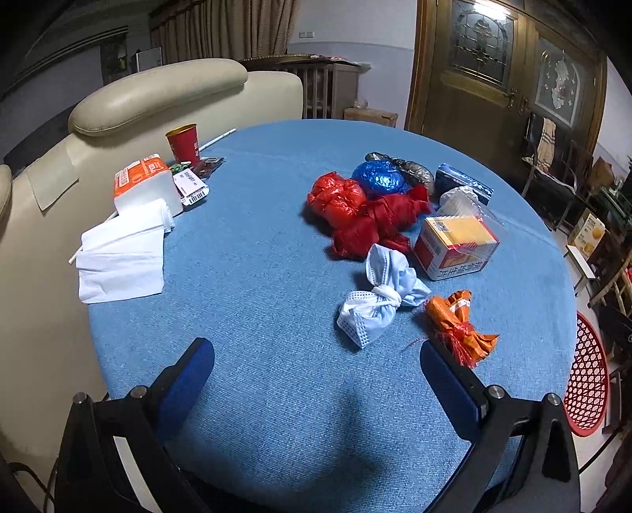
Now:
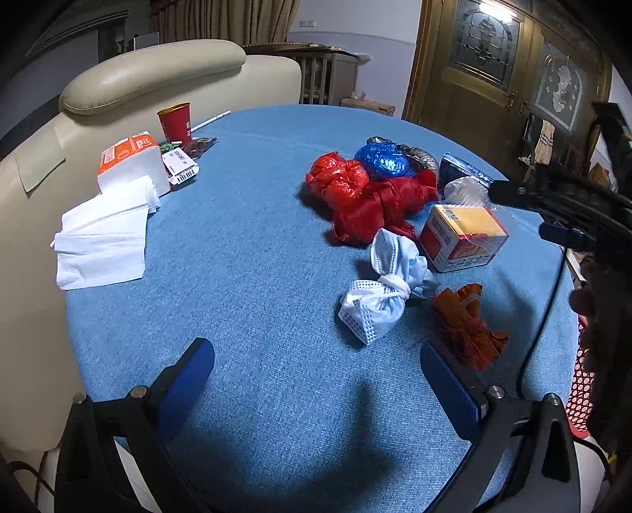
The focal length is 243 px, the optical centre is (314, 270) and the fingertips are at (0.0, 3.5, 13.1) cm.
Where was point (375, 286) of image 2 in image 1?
[369, 296]
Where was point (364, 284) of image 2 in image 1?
[359, 294]
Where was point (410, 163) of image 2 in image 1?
[405, 178]
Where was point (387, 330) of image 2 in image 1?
[379, 334]
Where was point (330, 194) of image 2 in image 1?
[329, 213]
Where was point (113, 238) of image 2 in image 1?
[131, 257]
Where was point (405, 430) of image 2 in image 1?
[396, 424]
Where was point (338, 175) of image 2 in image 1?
[336, 194]
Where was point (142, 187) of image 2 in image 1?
[157, 209]
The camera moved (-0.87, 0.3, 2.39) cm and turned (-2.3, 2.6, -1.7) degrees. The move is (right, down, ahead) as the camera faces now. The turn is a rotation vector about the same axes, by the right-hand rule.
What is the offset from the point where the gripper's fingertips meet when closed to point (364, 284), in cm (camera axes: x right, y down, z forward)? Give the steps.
Match in image 1: (359, 294)
Lens distortion: small
Without the rotation = (359, 294) rotated by (2.3, -2.6, 1.7) degrees = (347, 285)
Parallax in x = 347 - 364 = -17 px
Pixels from centre = 347 - 314 = 33 px
Depth = (focal length · move right - pixels from centre · move ahead) / parallax = (243 · (-0.87) - 33 · 2.39) / (-17) = (-211.41 - 78.87) / (-17) = -290.28 / (-17) = 17.1 cm
Right of the camera = (x - centre x) · depth / focal length = (364 - 314) · 17.1 / 243 = 3.5 cm
Down from the camera = (y - centre y) · depth / focal length = (284 - 270) · 17.1 / 243 = 1.0 cm
From the fingertips = (right, down, depth) - fingertips = (3.5, 1.0, 17.1) - (0.0, 3.5, 13.1) = (3.5, -2.5, 4.0) cm
Between the fingers? no
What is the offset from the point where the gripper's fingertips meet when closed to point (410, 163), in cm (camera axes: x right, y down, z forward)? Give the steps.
Match in image 1: (405, 178)
Lens distortion: too large to triangulate
Depth by eye ≈ 26.3 cm
Right of the camera ≈ 11.9 cm
Down from the camera ≈ -13.3 cm
From the fingertips = (right, down, depth) - fingertips = (11.9, -13.3, 26.3) - (0.0, 3.5, 13.1) = (11.9, -16.8, 13.2) cm
Between the fingers? no
